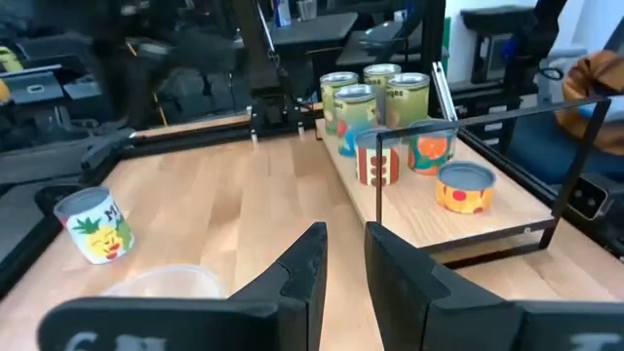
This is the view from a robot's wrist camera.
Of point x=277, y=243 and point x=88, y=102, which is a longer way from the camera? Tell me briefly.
Point x=88, y=102 is the more distant one.
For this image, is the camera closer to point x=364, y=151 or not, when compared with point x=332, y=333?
no
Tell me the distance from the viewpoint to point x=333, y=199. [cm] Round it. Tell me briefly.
Somewhere near 49 centimeters.
